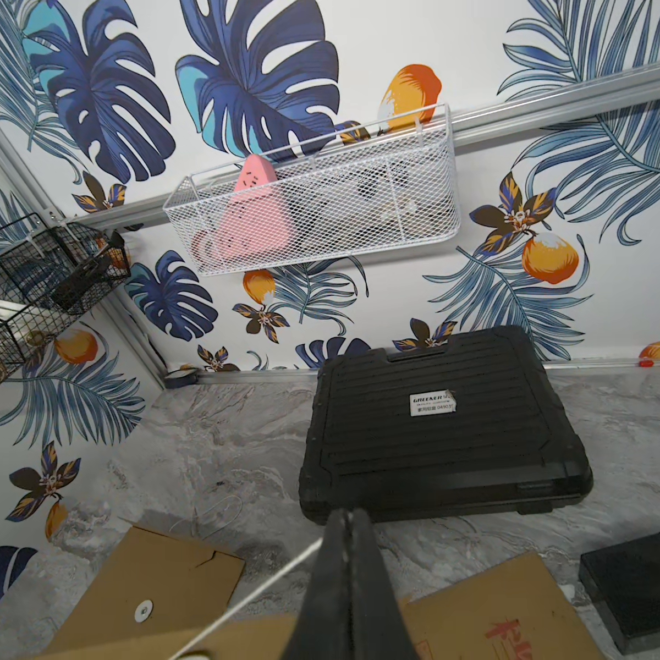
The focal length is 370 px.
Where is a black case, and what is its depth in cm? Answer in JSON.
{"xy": [498, 455], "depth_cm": 46.6}
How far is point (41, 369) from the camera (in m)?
0.72
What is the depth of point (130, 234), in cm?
73.6
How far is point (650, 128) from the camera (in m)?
0.45
